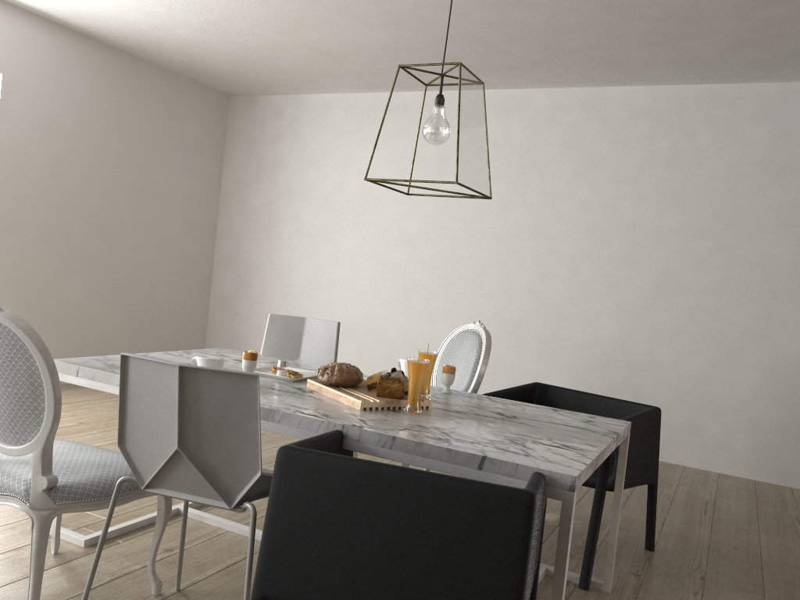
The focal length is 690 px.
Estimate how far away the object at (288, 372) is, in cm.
252.6
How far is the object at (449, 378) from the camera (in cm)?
252.7
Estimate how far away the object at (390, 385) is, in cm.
216.8
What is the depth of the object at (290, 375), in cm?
253.5
